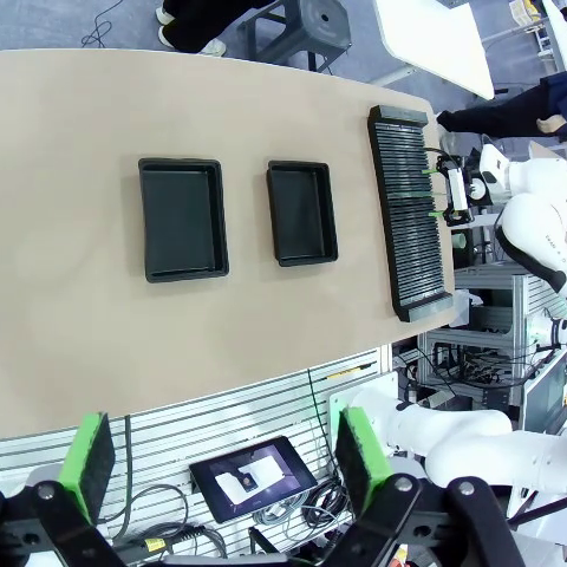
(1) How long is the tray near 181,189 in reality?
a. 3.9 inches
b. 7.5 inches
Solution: b.
